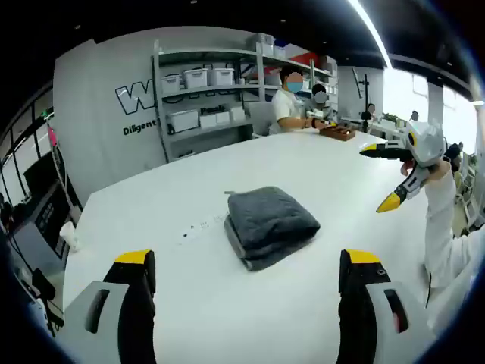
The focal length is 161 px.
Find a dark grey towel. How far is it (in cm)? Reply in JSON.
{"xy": [269, 221], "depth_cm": 31.3}
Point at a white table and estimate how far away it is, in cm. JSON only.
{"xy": [174, 197], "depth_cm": 53.9}
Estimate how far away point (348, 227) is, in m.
0.353
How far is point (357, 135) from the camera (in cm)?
125.5
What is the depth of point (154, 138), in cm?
212.1
